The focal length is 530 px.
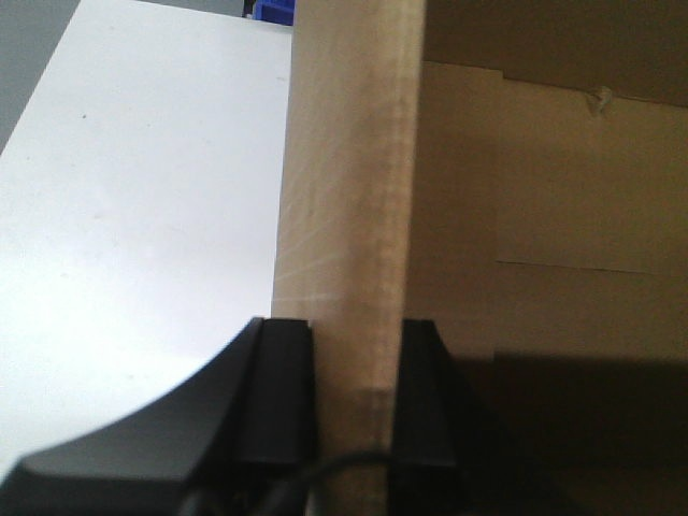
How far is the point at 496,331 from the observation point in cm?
35.4

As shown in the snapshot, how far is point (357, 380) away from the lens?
0.082 meters

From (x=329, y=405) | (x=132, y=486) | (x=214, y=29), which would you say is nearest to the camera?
(x=132, y=486)

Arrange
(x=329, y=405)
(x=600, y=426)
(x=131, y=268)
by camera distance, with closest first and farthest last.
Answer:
(x=329, y=405), (x=600, y=426), (x=131, y=268)

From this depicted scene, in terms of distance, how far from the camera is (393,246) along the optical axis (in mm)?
80

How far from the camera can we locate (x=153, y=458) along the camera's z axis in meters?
0.061

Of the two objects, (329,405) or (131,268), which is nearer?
(329,405)

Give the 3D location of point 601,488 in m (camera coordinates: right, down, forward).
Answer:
(0.165, 0.157, 0.329)

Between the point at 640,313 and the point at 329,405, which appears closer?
the point at 329,405

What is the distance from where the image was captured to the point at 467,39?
13.37 inches

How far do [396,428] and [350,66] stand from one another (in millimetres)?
68

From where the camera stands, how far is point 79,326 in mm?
458

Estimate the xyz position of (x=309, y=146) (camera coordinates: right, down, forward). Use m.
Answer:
(-0.007, -0.025, 0.151)

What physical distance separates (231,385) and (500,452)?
0.134ft

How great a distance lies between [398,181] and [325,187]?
0.135 ft

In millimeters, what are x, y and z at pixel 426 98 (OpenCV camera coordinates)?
(68, -100, 391)

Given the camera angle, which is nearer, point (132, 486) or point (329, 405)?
point (132, 486)

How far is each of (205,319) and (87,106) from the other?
0.276 m

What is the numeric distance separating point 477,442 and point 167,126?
0.572m

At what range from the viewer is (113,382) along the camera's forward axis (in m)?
0.441

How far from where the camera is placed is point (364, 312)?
8.2 centimetres

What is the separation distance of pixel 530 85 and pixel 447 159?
0.080 m

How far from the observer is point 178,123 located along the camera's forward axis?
23.34 inches
